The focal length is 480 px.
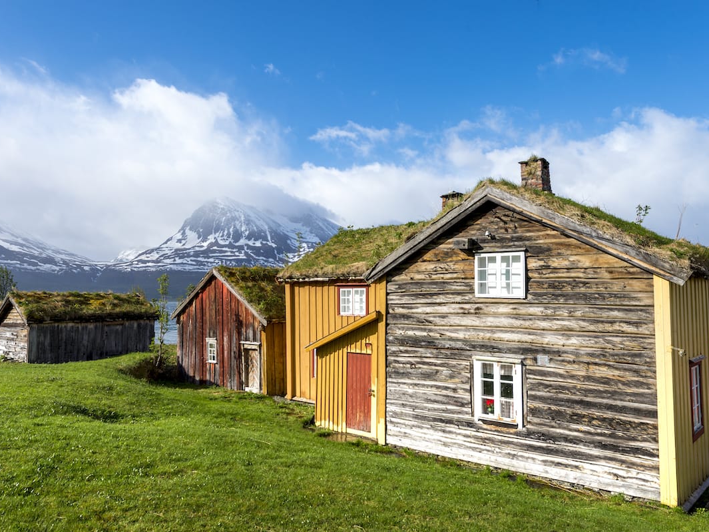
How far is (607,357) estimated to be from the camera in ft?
38.7

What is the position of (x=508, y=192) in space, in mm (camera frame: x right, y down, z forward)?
(4132, -1959, 12990)

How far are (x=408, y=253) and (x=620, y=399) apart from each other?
6.73 m

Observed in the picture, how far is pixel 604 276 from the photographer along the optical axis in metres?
11.9

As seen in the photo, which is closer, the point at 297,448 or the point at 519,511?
the point at 519,511

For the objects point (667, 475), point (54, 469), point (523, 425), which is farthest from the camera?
point (523, 425)

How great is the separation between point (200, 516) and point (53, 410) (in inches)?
321

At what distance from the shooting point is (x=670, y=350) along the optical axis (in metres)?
10.9

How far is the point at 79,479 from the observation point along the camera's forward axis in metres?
8.86

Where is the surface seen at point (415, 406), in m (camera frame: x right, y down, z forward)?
(1.85, 4.30, 14.82)

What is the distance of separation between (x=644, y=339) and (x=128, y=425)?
44.9 ft

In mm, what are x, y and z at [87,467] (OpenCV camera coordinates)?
(-5244, 3964, 9402)

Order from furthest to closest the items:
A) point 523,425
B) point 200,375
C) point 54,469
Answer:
1. point 200,375
2. point 523,425
3. point 54,469

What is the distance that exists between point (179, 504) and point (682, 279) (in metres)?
11.1

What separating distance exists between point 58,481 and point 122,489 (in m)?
1.19

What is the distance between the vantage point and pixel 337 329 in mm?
20631

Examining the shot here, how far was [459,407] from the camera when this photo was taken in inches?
547

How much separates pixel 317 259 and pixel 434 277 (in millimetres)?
8606

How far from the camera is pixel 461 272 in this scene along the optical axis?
13996mm

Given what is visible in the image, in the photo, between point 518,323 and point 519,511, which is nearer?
point 519,511

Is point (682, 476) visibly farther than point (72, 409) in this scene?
No

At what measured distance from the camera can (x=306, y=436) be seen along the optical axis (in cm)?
1598

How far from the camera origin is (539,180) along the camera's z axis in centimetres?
1517
